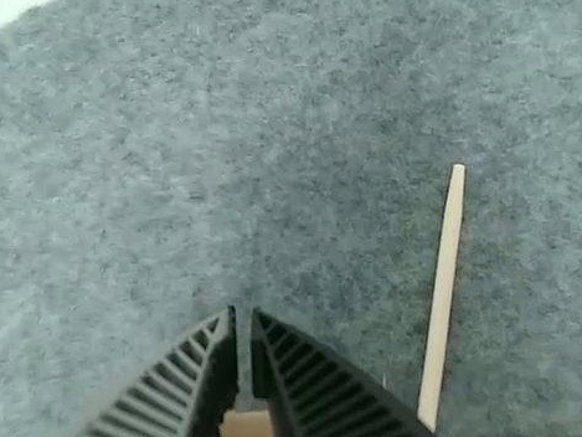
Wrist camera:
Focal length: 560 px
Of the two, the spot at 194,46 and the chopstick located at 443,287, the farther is the spot at 194,46.
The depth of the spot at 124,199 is 203 mm.
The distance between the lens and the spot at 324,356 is 109 mm.
